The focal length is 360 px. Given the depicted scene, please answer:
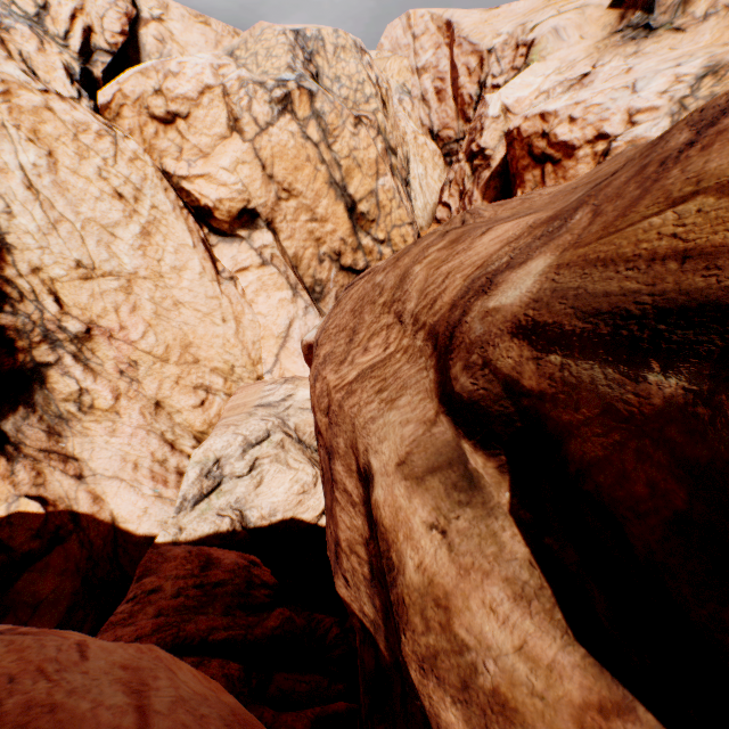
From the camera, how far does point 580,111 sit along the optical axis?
20250mm

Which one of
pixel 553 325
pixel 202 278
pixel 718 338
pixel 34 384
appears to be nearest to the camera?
pixel 718 338

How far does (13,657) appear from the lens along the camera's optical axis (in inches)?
123

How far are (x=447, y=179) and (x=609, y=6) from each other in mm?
16529

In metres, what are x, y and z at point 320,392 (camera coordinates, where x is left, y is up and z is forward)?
(0.87, -0.55, 7.24)

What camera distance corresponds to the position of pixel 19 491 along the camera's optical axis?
41.7 ft

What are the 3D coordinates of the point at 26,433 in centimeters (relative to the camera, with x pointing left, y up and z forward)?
(1315, -268, 1419)

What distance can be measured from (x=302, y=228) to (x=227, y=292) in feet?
24.9

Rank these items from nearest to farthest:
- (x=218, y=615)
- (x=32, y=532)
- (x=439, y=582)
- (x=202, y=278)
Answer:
1. (x=439, y=582)
2. (x=218, y=615)
3. (x=32, y=532)
4. (x=202, y=278)

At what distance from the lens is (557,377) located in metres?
3.02

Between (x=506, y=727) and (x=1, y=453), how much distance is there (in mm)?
17464

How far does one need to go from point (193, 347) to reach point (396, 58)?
3943cm

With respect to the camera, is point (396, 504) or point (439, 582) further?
point (396, 504)

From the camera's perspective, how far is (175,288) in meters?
20.0

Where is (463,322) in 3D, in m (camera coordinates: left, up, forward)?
(-1.23, 0.52, 4.57)

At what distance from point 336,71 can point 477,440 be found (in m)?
31.4

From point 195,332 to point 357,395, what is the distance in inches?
671

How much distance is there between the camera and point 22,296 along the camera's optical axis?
47.3 ft

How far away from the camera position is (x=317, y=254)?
89.6ft

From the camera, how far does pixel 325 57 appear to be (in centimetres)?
2595

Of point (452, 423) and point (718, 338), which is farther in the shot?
point (452, 423)

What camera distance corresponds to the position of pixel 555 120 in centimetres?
2111

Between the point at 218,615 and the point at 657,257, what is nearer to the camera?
the point at 657,257
